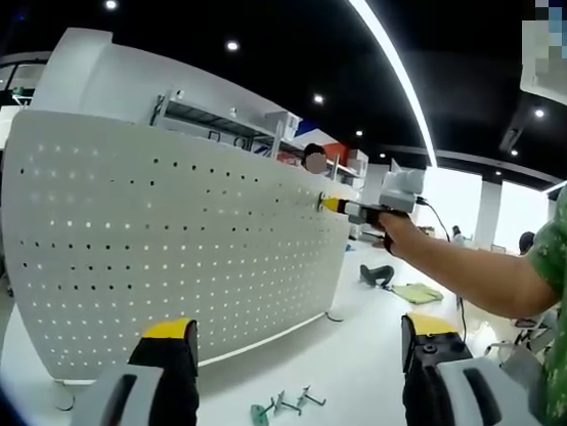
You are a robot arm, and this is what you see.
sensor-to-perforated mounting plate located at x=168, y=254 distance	24.6 cm.
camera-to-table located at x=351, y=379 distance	31.3 cm.
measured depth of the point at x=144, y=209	21.6 cm.
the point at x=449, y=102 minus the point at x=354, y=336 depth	175.2 cm.
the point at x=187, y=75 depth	220.0 cm.
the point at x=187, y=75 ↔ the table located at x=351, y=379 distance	315.8 cm.
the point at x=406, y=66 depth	189.9 cm.
